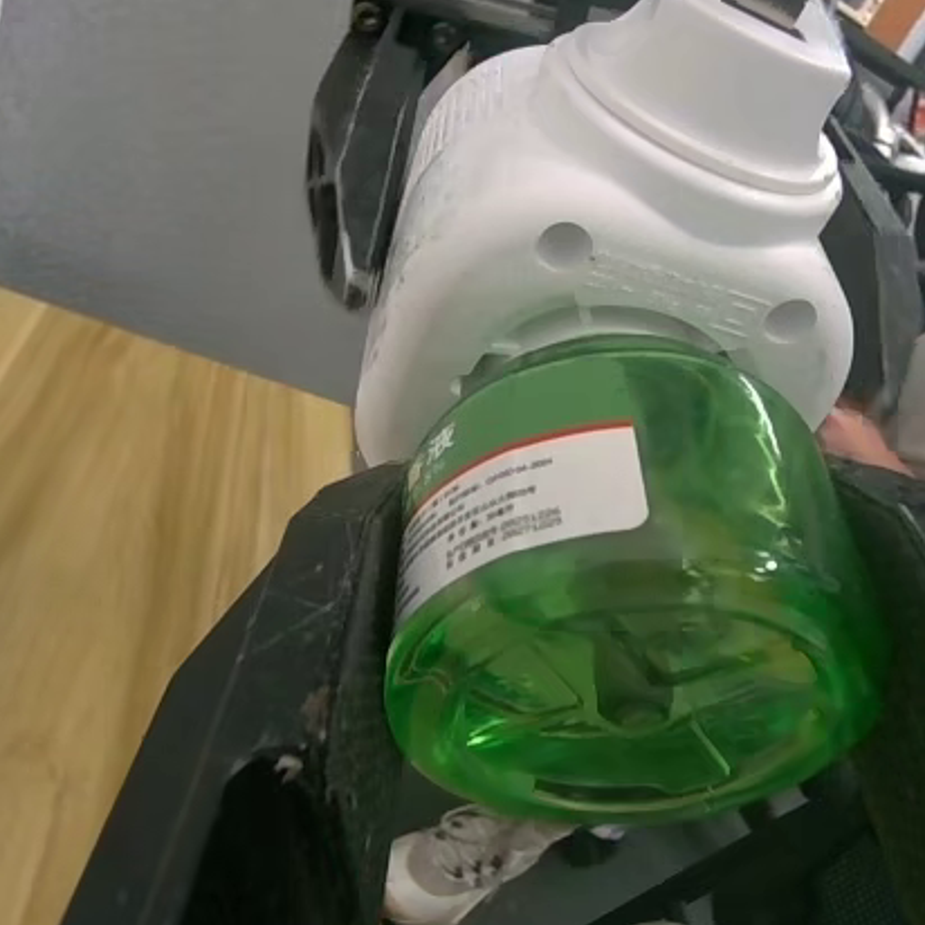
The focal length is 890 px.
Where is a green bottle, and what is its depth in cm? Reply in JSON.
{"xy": [640, 634], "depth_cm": 6.6}
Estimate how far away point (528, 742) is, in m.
0.075
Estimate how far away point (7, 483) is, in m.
0.380
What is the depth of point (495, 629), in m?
0.066
